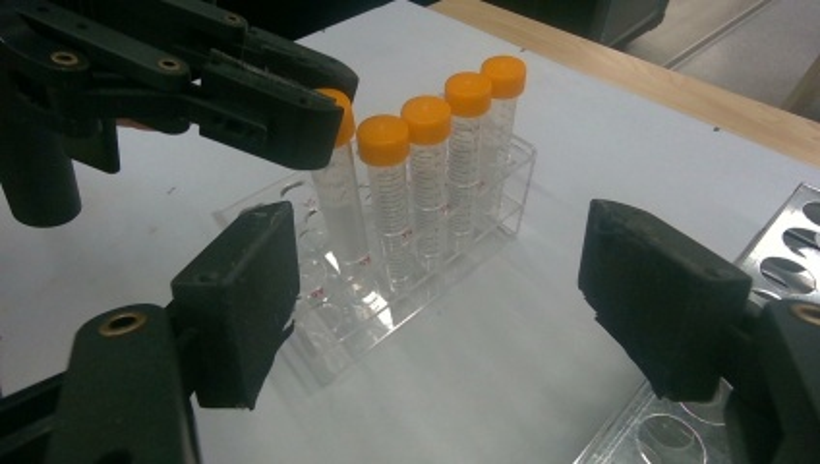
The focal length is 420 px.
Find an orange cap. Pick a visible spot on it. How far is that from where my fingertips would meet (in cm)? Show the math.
Where the fingertips would meet: at (443, 256), depth ≈ 11.2 cm
Orange cap: at (426, 111), depth ≈ 17.0 cm
Ahead = object depth − fingertip depth = 17.0 − 11.2 = 5.8 cm
Right of the fingertips ≈ -0.2 cm
Down from the fingertips ≈ -5.5 cm
Distance = √(ahead² + right² + down²) = √(5.8² + (-0.2)² + (-5.5)²) = 8.0 cm
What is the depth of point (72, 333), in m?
0.25
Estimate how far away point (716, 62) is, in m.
1.71
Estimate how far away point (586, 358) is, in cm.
22.5
